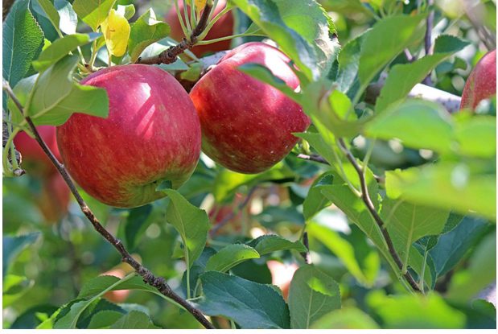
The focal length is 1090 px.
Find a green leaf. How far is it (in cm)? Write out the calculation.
Position in the image: (59, 96)
Endpoints: (9, 105), (106, 93)
Apparent size = √((106 − 9)² + (105 − 93)²) = 98 px
Physical size ≈ 5.0 cm
Depth = focal length × physical size / apparent size = 1090 × 5.0 / 98 = 55.6 cm
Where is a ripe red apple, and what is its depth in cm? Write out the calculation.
Position in the image: (133, 137)
Endpoints: (88, 191), (176, 82)
Apparent size = √((176 − 88)² + (191 − 82)²) = 140 px
Physical size ≈ 8.1 cm
Depth = focal length × physical size / apparent size = 1090 × 8.1 / 140 = 63.1 cm
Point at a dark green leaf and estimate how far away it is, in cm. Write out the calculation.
Position in the image: (243, 302)
Endpoints: (202, 286), (288, 318)
Apparent size = √((288 − 202)² + (318 − 286)²) = 92 px
Physical size ≈ 5.1 cm
Depth = focal length × physical size / apparent size = 1090 × 5.1 / 92 = 60.4 cm
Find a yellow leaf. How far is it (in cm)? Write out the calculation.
Position in the image: (116, 33)
Endpoints: (113, 10), (118, 56)
Apparent size = √((118 − 113)² + (56 − 10)²) = 46 px
Physical size ≈ 2.8 cm
Depth = focal length × physical size / apparent size = 1090 × 2.8 / 46 = 66.3 cm
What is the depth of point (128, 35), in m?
0.651
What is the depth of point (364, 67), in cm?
50.5
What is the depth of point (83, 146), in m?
0.629
